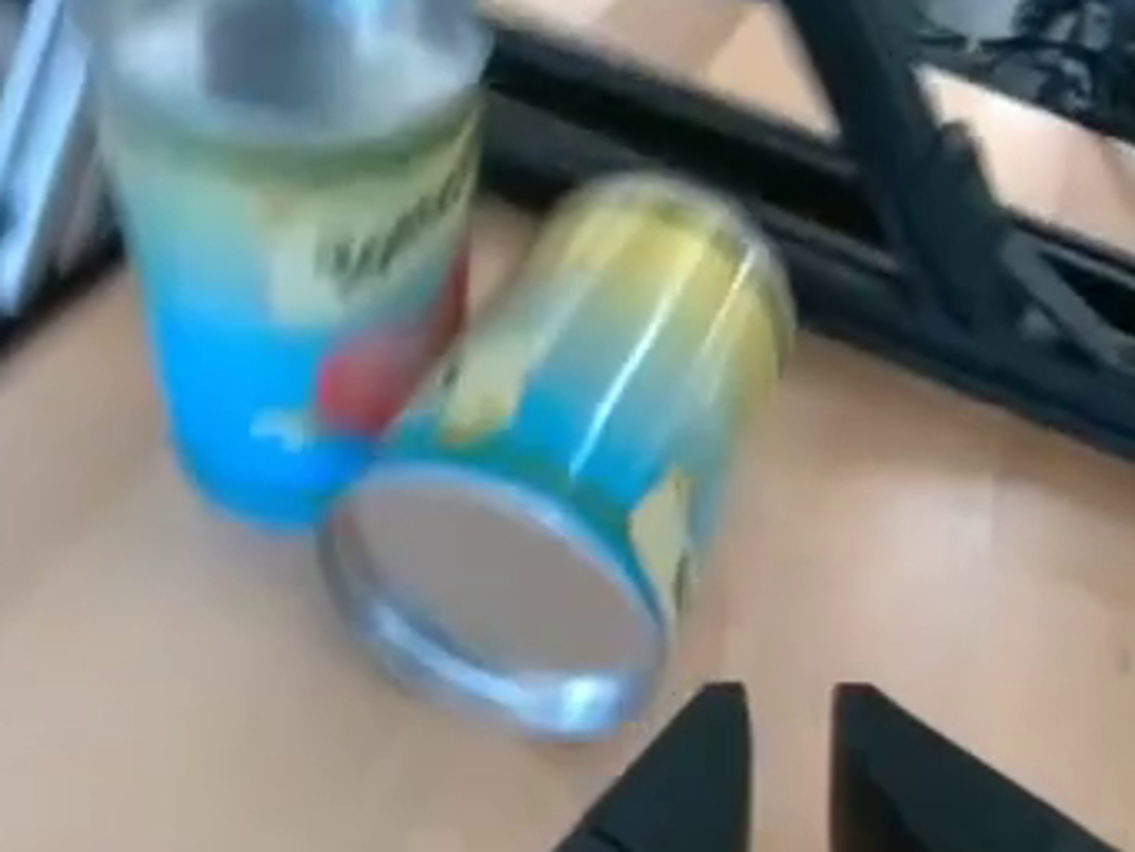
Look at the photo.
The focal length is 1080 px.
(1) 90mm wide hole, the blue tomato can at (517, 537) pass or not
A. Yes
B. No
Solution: A.
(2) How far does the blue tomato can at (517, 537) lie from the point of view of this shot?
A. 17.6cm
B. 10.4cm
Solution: A.
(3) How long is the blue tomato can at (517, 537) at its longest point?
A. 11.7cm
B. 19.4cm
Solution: A.
